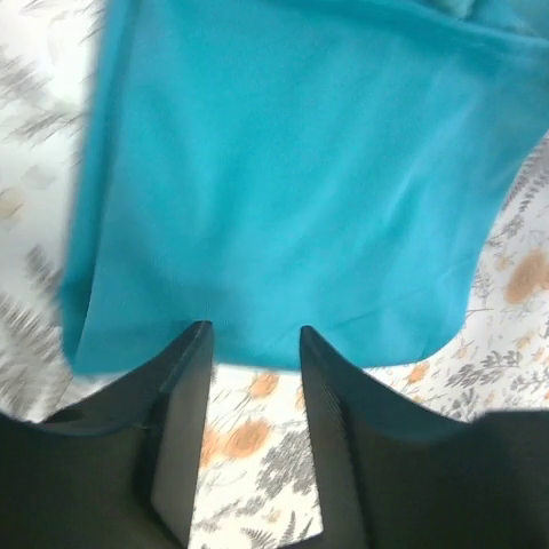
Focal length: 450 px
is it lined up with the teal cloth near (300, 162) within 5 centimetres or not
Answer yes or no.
yes

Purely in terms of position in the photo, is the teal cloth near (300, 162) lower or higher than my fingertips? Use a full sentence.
In the photo, the teal cloth near (300, 162) appears higher than the fingertips.

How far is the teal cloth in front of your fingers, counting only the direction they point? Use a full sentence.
The forward offset of the teal cloth from the gripper's fingertips along the approach axis is 8.0 centimetres.

